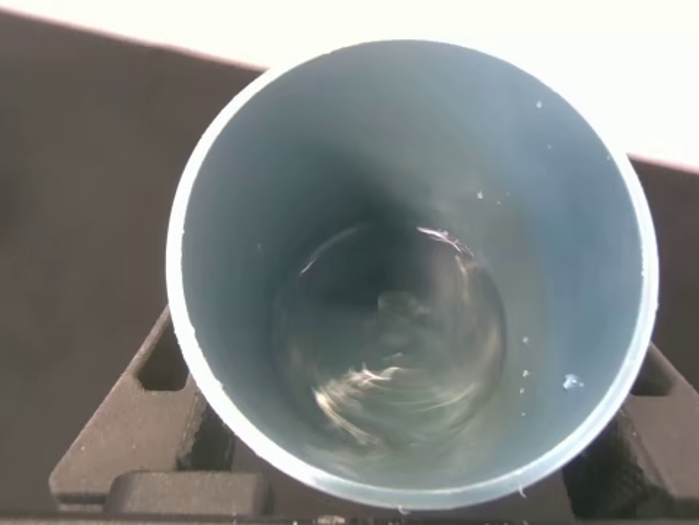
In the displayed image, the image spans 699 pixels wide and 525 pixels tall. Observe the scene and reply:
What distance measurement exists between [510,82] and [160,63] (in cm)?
44.3

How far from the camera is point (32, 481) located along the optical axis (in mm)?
291

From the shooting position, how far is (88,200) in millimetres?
377

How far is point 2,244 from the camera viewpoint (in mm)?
357

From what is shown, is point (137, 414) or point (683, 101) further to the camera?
point (683, 101)

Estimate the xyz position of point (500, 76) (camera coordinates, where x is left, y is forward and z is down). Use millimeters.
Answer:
(-25, 77, -30)

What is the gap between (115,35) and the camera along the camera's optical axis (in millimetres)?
452

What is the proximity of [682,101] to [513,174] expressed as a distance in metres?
0.465

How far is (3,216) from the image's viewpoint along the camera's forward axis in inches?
14.44

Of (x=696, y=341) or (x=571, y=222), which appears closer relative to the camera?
(x=571, y=222)

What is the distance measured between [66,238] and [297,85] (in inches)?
13.82

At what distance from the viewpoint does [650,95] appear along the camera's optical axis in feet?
1.449

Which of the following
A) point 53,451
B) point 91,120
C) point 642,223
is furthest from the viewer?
point 91,120

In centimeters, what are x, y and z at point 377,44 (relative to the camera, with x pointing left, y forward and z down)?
(-0.5, 7.6, -3.5)

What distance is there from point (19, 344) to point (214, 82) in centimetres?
26.8

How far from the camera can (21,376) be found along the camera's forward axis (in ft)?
1.041

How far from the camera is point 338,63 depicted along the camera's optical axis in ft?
0.257
